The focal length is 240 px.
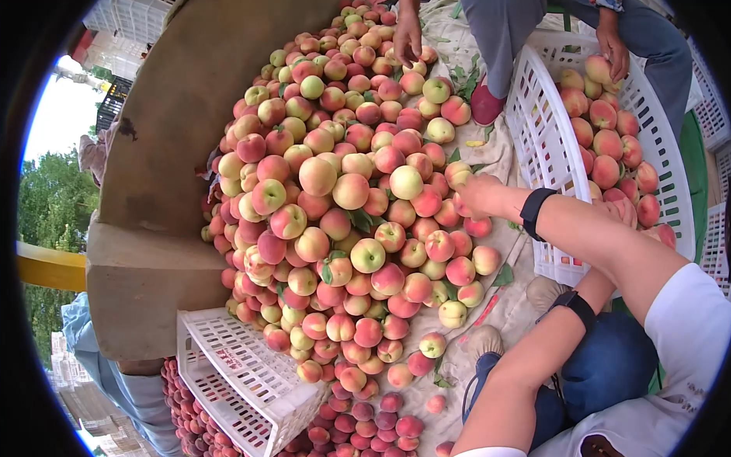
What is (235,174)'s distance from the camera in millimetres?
488

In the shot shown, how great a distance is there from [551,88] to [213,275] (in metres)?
1.02

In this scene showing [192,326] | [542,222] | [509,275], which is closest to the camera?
[542,222]

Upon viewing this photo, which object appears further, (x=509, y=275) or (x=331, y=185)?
(x=509, y=275)

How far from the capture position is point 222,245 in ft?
2.37

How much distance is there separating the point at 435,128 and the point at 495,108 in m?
0.20

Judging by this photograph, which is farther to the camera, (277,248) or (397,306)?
(397,306)

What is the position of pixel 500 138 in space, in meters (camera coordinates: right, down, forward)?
(0.355, -0.241, 0.527)

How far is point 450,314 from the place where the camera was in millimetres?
510

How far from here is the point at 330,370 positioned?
0.64m

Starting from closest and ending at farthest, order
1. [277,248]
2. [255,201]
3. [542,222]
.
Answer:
[542,222] < [255,201] < [277,248]

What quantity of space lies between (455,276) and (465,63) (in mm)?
676

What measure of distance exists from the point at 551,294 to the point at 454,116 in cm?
52.6

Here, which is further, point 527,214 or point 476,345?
point 476,345

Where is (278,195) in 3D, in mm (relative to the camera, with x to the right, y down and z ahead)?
(-165, -62, 430)

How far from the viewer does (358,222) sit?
0.52 meters

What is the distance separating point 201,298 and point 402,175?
75.0cm

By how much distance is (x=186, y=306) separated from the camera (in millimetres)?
601

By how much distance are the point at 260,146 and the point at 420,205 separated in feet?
1.25

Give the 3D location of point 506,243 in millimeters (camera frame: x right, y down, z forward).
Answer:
(356, 39, 529)

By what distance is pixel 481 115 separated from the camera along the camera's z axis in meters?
0.55

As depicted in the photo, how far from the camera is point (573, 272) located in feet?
0.96

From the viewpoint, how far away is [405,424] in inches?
20.42
